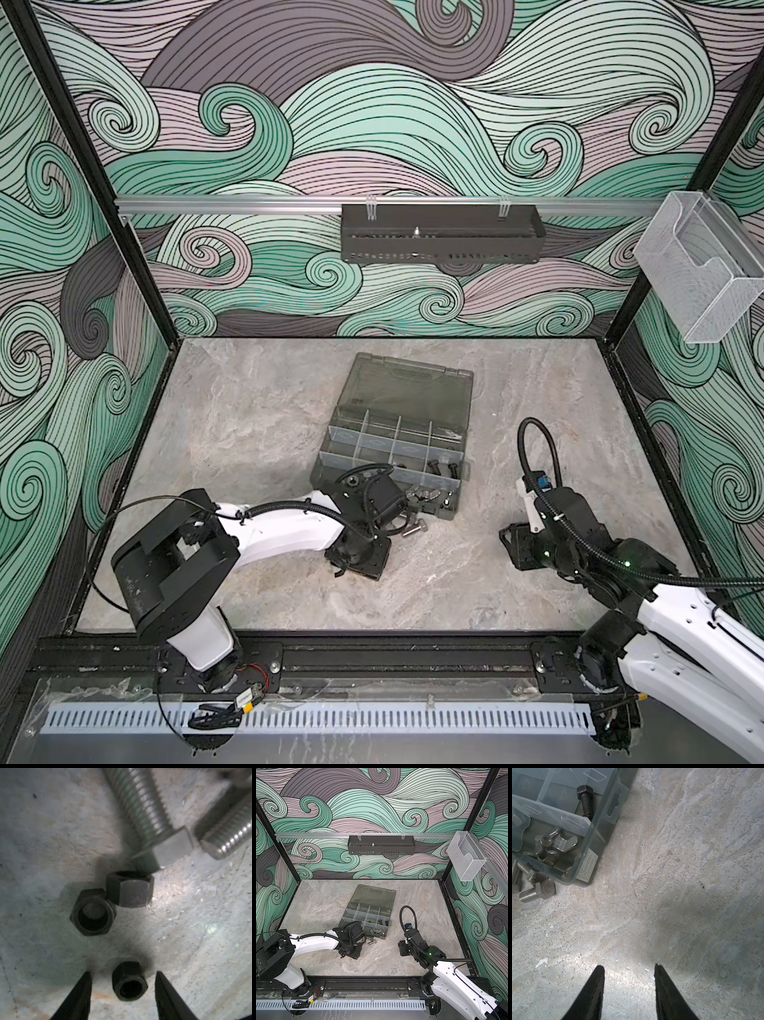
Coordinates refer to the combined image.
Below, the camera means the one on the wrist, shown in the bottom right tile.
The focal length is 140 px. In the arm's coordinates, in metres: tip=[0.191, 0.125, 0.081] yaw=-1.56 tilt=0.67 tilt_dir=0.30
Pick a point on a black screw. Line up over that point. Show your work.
Black screw: pixel (585, 800)
Spot straight below the gripper: (640, 949)
Error right in the image ≈ -0.070 m
Error up in the image ≈ 0.185 m
Image right, in the arm's axes = (cos(yaw), sin(yaw)) = (cos(-1.56), sin(-1.56)) = (0.011, -1.000)
Image up, in the arm's axes = (-sin(yaw), cos(yaw)) = (1.000, 0.011)
Move = error right × image right + error up × image up = -0.070 × (0.011, -1.000) + 0.185 × (1.000, 0.011) = (0.184, 0.072) m
Target = tip + move = (0.191, 0.125) + (0.184, 0.072) = (0.375, 0.197) m
Length of the move = √(0.184² + 0.072²) = 0.198 m
Lined up before the move (within 0.02 m)? 0.198 ≥ 0.02, so no
